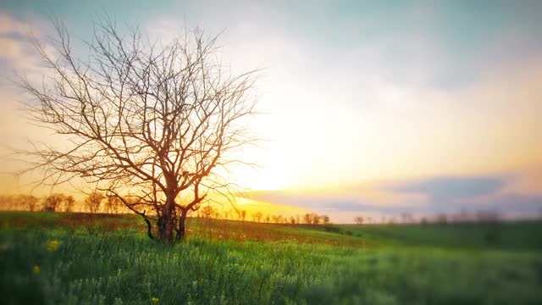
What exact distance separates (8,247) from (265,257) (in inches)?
232

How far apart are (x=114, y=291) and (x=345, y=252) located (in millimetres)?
3128

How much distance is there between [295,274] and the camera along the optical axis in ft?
20.4

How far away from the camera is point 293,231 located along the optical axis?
4456cm

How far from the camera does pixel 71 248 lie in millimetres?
5641

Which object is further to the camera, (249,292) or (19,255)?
(249,292)

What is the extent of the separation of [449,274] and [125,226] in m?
11.0

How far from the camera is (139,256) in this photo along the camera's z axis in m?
6.87

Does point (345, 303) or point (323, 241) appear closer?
point (345, 303)

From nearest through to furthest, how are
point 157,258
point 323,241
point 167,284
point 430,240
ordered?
point 430,240 < point 167,284 < point 157,258 < point 323,241

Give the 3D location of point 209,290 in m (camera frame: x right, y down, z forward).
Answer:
(-0.94, 2.11, 5.07)

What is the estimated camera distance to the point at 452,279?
5.06ft

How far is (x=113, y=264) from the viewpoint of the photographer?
18.8 feet

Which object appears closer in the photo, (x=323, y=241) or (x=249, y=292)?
(x=249, y=292)

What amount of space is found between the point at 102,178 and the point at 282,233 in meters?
22.3

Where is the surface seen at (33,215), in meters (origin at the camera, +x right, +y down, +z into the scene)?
(-4.62, 1.23, 6.43)

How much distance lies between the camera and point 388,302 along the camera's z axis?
1.96 meters

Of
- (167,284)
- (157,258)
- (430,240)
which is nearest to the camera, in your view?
(430,240)

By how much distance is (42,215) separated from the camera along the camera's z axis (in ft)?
26.6

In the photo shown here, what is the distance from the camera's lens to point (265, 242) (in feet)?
45.2

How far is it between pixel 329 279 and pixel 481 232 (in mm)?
3163

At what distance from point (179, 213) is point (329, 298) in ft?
27.7

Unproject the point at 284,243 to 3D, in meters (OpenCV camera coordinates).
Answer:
(0.62, 4.07, 14.77)
